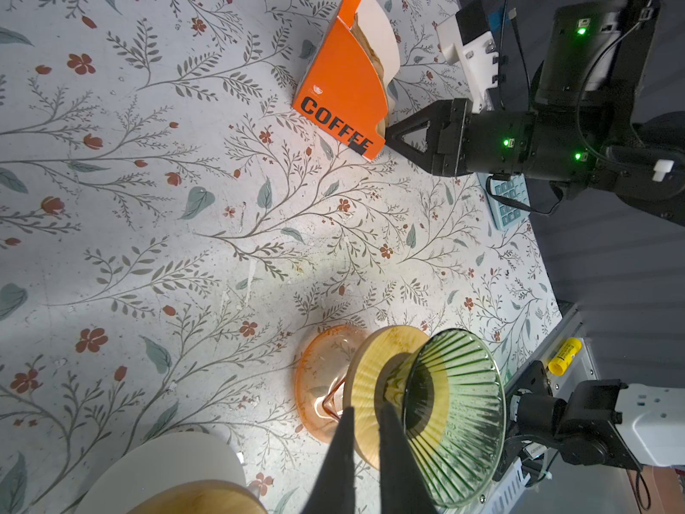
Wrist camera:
Of the spot at [547, 128] and the spot at [679, 16], the camera is closer to the spot at [547, 128].
The distance from the camera to the spot at [636, 61] is 19 centimeters.
How much farther the spot at [358, 199] is than the spot at [129, 60] from the camera: 9 centimeters.
